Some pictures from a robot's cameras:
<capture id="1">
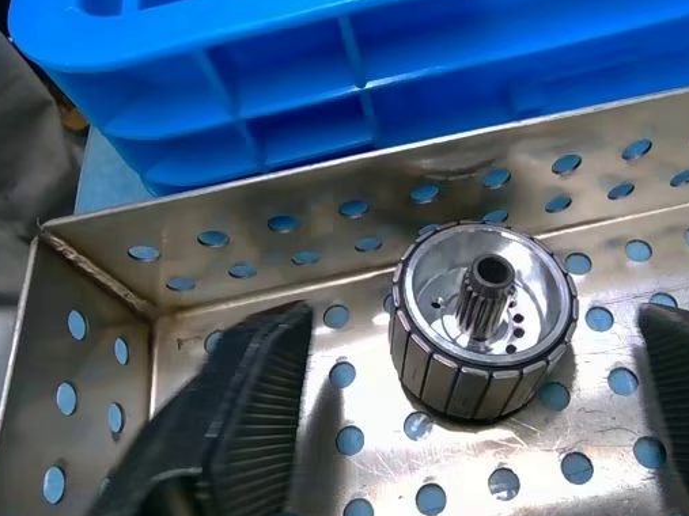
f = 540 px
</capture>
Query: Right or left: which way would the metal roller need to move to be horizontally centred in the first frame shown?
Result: Left
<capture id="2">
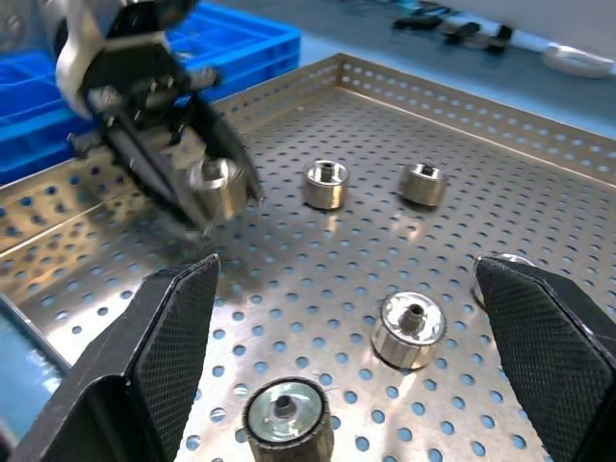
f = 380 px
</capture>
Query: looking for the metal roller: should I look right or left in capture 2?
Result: Right
